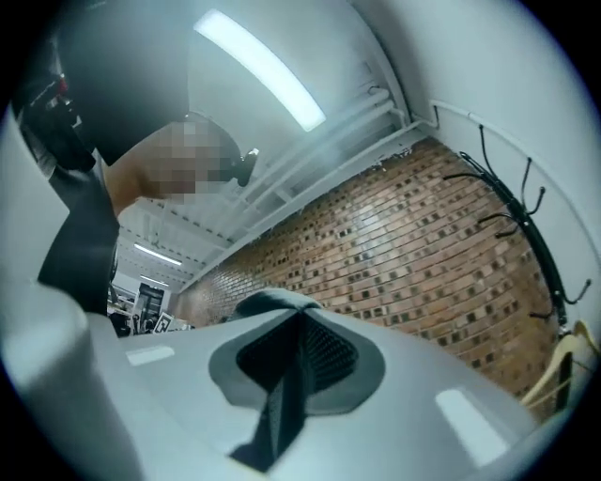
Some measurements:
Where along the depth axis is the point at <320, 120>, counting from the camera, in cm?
87.9 centimeters
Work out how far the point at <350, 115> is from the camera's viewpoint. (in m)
0.949 meters
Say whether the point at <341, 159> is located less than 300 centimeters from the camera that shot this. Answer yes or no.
yes
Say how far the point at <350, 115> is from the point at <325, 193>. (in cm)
77.8 centimeters
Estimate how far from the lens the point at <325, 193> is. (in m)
1.446 meters
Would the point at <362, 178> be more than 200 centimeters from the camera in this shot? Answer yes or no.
no
